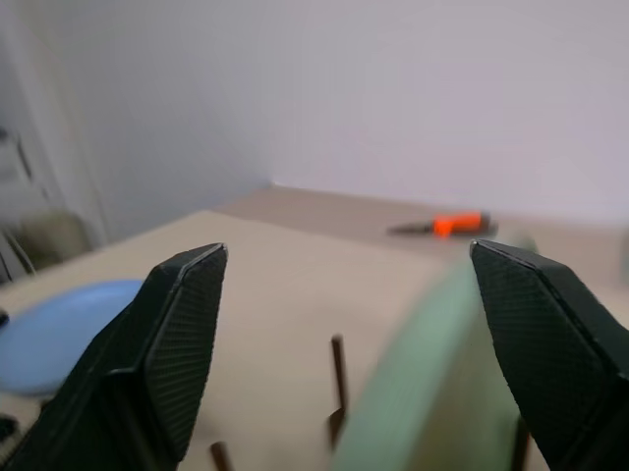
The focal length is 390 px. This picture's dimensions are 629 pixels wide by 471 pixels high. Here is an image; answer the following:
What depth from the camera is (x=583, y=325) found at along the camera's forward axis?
0.062 metres

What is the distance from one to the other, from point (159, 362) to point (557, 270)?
72mm

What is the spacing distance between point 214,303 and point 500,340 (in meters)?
0.066

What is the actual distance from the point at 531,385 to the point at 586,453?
0.54 inches

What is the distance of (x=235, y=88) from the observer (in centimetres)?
86.9

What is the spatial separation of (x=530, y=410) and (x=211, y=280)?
71mm

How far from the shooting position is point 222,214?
0.814m

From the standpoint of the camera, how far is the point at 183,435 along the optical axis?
0.070 meters

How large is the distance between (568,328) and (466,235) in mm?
549

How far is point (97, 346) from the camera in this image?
60mm

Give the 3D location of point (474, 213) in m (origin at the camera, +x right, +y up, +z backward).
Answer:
(0.276, 0.038, -0.647)

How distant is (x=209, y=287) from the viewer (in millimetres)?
88

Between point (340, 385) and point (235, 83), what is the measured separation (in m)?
0.769

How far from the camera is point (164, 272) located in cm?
7.4

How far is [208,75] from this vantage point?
89.5cm

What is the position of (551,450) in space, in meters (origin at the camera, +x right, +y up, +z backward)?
(0.043, -0.039, -0.069)

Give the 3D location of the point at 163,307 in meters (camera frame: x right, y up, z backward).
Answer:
(-0.025, -0.012, -0.065)

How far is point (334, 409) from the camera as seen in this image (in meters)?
0.305
